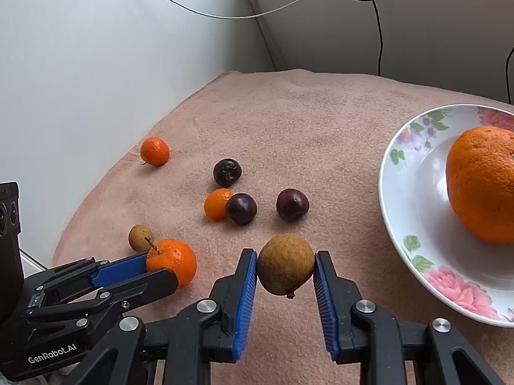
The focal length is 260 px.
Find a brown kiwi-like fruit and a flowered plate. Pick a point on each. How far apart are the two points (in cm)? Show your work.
Brown kiwi-like fruit: at (286, 261), depth ≈ 10.7 cm
Flowered plate: at (476, 278), depth ≈ 10.7 cm
Offset across the image ≈ 10.8 cm
Depth offset = 10.7 - 10.7 = 0.0 cm
Total distance = √(offset across the image² + depth offset²) = √(10.8² + 0.0²) = 10.8 cm
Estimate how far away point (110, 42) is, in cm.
26.4
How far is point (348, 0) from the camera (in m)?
0.330
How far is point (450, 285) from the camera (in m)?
0.102
